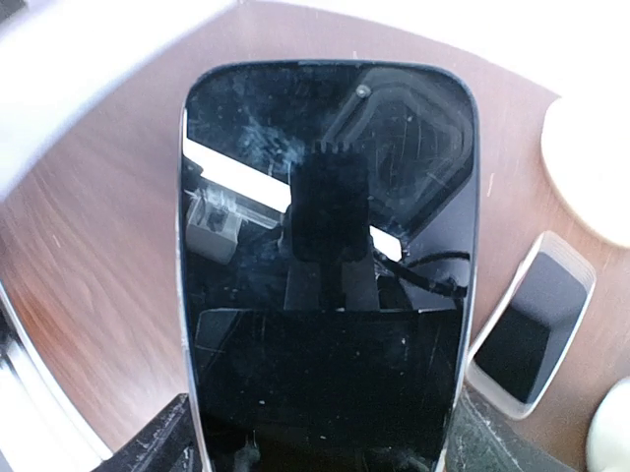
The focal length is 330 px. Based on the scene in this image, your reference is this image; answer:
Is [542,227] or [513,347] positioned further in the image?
[542,227]

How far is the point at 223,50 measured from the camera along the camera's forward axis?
46.4cm

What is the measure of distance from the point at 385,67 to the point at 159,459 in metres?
0.111

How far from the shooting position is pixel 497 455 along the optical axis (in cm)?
5.7

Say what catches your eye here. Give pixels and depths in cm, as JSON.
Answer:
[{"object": "dark screen", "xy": [325, 197], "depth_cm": 7.1}]

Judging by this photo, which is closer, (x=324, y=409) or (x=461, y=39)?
(x=324, y=409)

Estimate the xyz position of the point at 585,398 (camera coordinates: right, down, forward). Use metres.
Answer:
(0.234, 0.146, 0.204)

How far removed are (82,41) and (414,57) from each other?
1.793 feet

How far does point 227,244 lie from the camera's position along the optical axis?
0.072 meters

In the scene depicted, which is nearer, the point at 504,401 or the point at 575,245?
the point at 504,401

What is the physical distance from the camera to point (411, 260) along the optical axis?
0.235 feet

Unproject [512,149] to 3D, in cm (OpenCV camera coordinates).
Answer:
(22.4, -9.8, 33.6)

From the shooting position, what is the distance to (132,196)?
0.332m

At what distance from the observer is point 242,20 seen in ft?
1.695

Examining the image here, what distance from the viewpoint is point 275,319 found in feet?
0.239

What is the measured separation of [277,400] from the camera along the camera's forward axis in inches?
2.93

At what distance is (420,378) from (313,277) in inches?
1.43

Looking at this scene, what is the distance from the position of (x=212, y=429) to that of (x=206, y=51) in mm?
549
